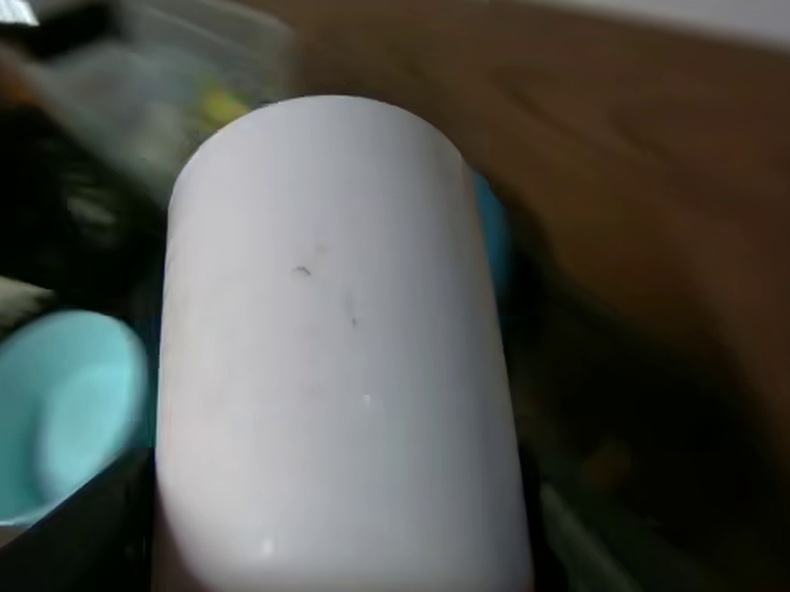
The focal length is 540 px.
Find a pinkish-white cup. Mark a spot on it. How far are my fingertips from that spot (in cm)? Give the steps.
Where the fingertips would meet: pixel (324, 489), depth: about 9.5 cm
Pinkish-white cup: pixel (331, 331), depth: about 7.9 cm
Forward = object depth - fingertip depth = 7.9 - 9.5 = -1.6 cm
Right of the fingertips: about 0.1 cm
Down from the fingertips: about -2.9 cm
Distance = sqrt(forward^2 + right^2 + down^2) = sqrt((-1.6)^2 + 0.1^2 + (-2.9)^2) = 3.3 cm
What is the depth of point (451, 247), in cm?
9.2
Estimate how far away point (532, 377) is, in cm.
26.9
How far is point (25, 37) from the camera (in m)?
0.198
